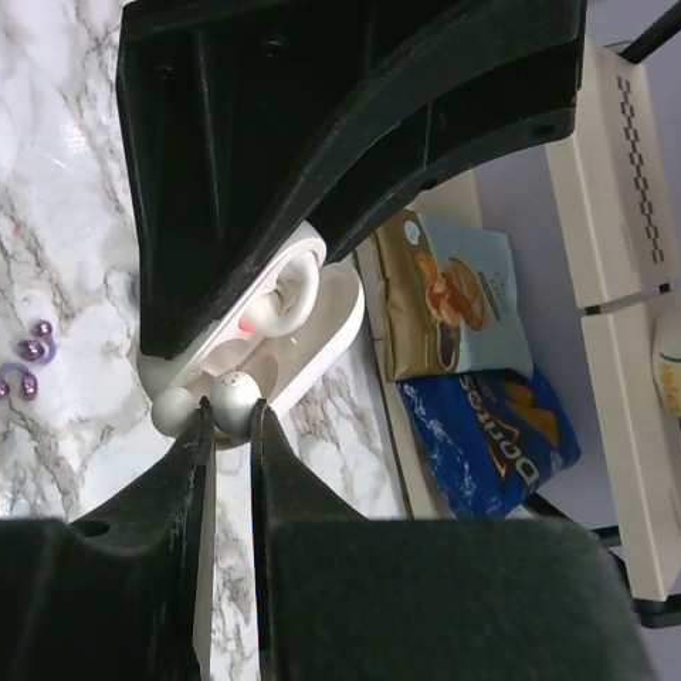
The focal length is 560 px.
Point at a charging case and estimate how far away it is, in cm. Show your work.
Location: (285, 365)
Edge pixels: (191, 394), (357, 272)
Size in pixels = sqrt((357 - 191)^2 + (394 - 272)^2) = 206 px
Physical size ≈ 5.6 cm
Distance = focal length * physical size / size in pixels = 560 * 5.6 / 206 = 15.2 cm
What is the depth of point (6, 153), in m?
0.382
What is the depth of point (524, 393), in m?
0.688
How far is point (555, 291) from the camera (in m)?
0.708
